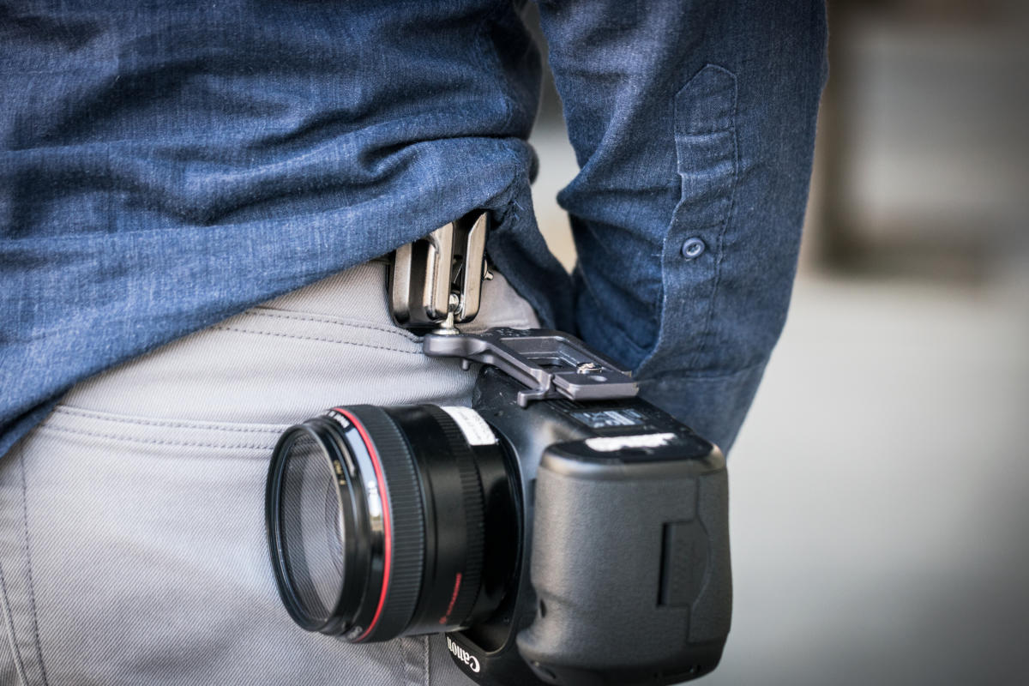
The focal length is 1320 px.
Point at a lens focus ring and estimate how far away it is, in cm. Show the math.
Location: (398, 525)
Endpoints: (388, 416), (400, 632)
Span in the image = √((400 - 388)² + (632 - 416)²) = 216 px
Physical span ≈ 7.3 cm
Depth = focal length · physical span / span in the image = 1320 · 7.3 / 216 = 44.6 cm
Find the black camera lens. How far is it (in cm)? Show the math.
Location: (391, 520)
Endpoints: (267, 525), (519, 516)
Span in the image = √((519 - 267)² + (525 - 516)²) = 252 px
Physical span ≈ 8.6 cm
Depth = focal length · physical span / span in the image = 1320 · 8.6 / 252 = 45.0 cm
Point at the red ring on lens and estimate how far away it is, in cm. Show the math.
Location: (386, 516)
Endpoints: (349, 412), (374, 628)
Span in the image = √((374 - 349)² + (628 - 412)²) = 217 px
Physical span ≈ 7.2 cm
Depth = focal length · physical span / span in the image = 1320 · 7.2 / 217 = 43.8 cm
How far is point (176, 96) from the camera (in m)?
0.470
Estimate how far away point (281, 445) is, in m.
0.463
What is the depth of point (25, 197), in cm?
45.7
